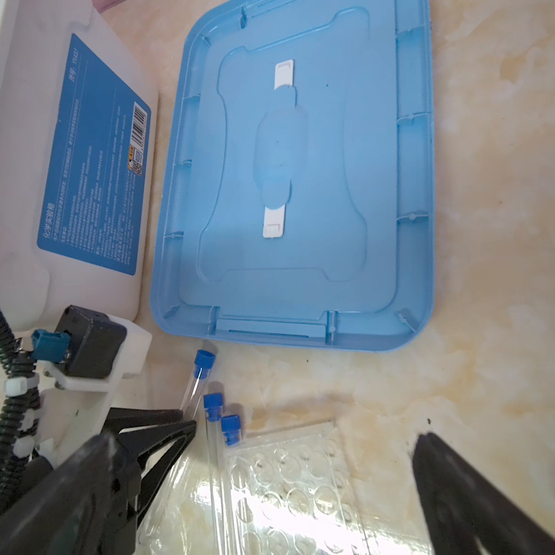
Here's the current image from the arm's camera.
Forward distance along the tool axis, fingertips to the blue lid at x=303, y=142?
239 millimetres

For alignment with the blue lid at x=303, y=142, how should the TCP move sideways and vertically in the tool frame?
right by 41 millimetres; up by 54 millimetres

